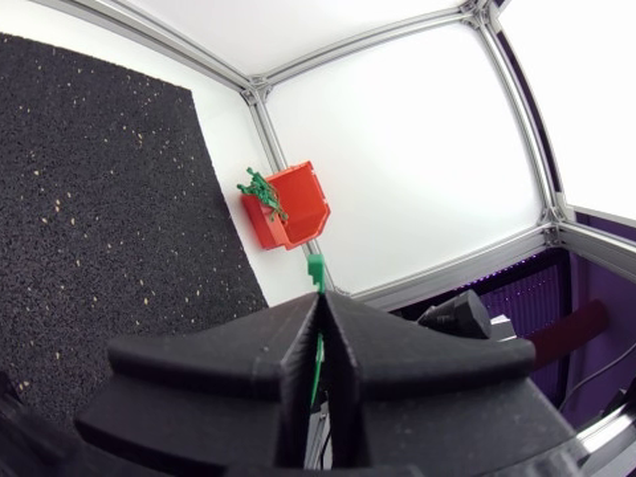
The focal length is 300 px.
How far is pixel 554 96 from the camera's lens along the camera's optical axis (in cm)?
52.3

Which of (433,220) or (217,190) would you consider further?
(433,220)

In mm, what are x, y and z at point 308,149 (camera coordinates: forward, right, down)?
(849, -29, -260)

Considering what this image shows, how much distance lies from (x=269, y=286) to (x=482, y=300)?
2.527 m

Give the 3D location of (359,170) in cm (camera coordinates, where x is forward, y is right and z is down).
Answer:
(83.5, 11.9, -19.4)

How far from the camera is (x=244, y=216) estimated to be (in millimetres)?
585

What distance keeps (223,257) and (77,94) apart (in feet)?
1.018

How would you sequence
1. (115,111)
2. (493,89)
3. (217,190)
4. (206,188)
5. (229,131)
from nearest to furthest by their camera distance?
1. (115,111)
2. (206,188)
3. (217,190)
4. (229,131)
5. (493,89)

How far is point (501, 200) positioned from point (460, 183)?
146mm

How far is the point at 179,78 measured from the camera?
0.470 meters

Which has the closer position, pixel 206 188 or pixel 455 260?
pixel 206 188

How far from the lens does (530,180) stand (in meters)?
0.739

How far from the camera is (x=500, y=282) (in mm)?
2380

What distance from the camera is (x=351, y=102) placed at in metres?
0.795

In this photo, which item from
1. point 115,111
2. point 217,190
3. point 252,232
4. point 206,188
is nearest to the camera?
point 115,111

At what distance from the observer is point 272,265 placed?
0.634 m

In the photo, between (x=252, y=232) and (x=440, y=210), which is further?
(x=440, y=210)

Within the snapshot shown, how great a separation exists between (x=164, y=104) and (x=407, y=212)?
68.1 centimetres

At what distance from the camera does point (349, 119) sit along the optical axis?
2.649ft

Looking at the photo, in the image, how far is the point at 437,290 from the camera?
825mm

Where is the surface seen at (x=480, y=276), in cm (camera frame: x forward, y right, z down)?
(79.3, 47.8, 11.9)

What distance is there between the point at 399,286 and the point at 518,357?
2.756 feet

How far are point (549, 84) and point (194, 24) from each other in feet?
2.757
